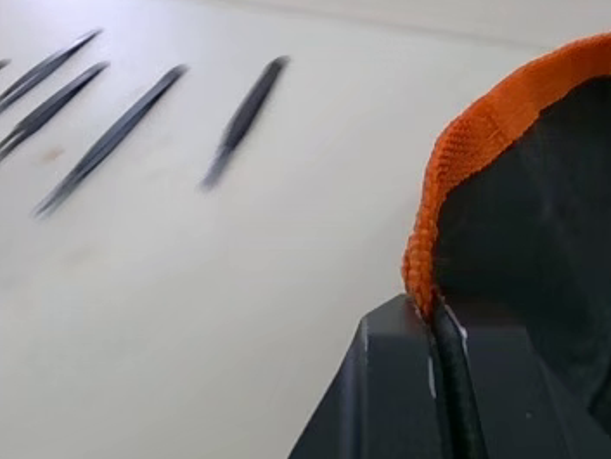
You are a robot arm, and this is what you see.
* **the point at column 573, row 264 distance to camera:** 135 mm
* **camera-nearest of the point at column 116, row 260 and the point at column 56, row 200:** The point at column 116, row 260
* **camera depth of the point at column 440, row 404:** 66 mm
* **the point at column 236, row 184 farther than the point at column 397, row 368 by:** 164 mm
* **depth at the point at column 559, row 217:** 131 mm
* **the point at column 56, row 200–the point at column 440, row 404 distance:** 224 mm
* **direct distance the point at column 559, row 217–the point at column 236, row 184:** 127 mm
